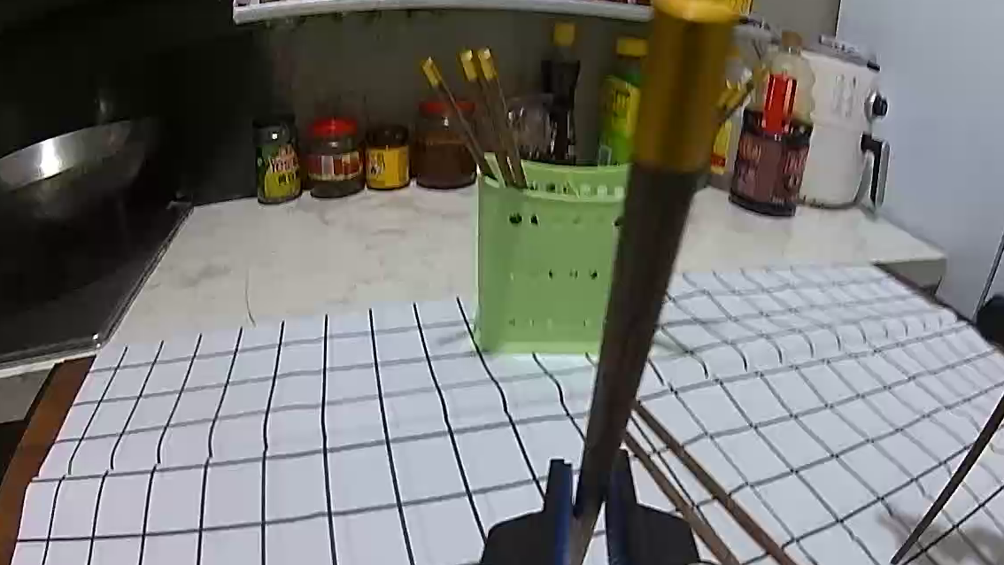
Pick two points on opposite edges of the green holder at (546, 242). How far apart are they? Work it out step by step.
Real size: about 15.1 cm
Edge pixels: (549, 353), (553, 165)
Size in the image = sqrt((553 - 549)^2 + (353 - 165)^2) = 188 px
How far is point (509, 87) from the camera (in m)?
0.783
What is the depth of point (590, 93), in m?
0.821
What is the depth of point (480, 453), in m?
0.318
